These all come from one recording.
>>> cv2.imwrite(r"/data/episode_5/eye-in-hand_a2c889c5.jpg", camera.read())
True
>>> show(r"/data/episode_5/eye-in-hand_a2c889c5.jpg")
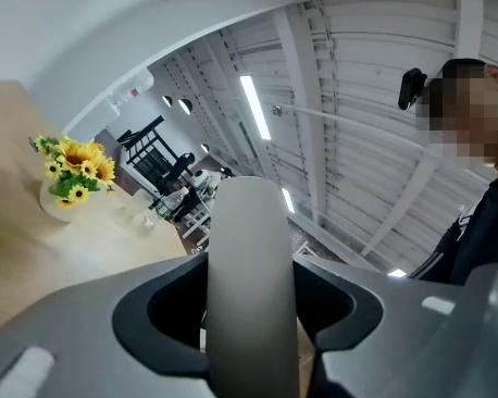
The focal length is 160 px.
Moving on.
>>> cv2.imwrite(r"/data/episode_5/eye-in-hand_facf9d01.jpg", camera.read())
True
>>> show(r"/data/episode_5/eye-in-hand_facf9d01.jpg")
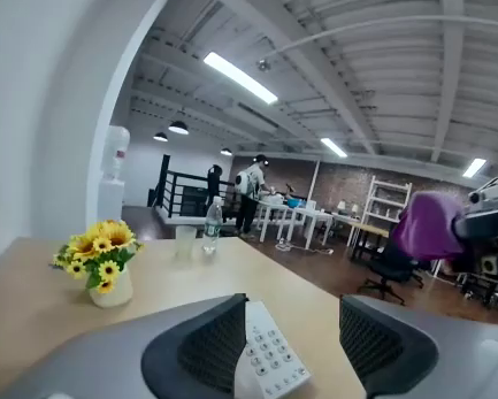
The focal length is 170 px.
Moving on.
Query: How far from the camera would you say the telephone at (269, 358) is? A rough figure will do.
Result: 24 centimeters.
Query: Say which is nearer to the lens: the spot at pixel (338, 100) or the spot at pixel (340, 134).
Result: The spot at pixel (338, 100).
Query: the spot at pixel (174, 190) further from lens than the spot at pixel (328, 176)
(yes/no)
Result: No.
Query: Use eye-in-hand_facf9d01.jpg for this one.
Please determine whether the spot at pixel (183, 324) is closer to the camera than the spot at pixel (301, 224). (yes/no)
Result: Yes.
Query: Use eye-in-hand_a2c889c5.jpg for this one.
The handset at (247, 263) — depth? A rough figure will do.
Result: 10 centimeters.
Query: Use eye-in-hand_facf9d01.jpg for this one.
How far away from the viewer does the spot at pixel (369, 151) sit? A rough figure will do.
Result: 390 centimeters.
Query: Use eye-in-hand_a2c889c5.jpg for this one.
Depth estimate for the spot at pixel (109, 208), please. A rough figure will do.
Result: 47 centimeters.
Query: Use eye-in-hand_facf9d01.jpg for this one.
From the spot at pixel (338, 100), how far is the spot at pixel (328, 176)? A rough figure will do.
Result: 333 centimeters.
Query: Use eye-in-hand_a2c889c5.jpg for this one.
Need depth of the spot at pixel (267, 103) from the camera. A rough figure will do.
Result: 300 centimeters.
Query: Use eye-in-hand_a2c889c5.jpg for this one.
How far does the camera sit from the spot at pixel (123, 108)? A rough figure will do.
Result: 396 centimeters.
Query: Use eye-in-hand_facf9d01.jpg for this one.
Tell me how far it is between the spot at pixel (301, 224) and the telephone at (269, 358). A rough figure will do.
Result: 491 centimeters.
